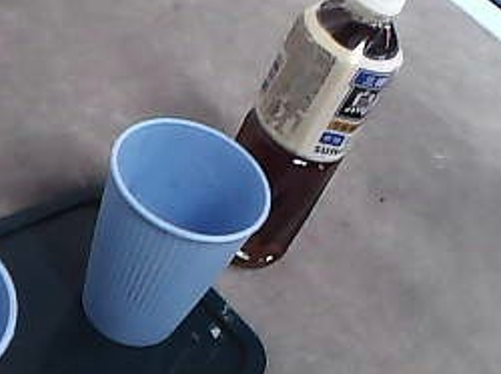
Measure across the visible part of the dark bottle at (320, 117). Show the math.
Real size ~ 6.1 cm
Edge pixels: (263, 83), (352, 137)
Size in the image = sqrt((352 - 263)**2 + (137 - 83)**2) = 104 px
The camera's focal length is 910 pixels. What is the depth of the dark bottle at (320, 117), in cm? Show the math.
Distance = focal length * real size / size in the image = 910 * 6.1 / 104 = 53.4 cm
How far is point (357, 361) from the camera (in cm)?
56.6
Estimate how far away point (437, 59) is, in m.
0.914
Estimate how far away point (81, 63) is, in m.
0.672
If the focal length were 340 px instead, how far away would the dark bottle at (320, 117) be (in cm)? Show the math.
Distance = focal length * real size / size in the image = 340 * 6.1 / 104 = 19.9 cm
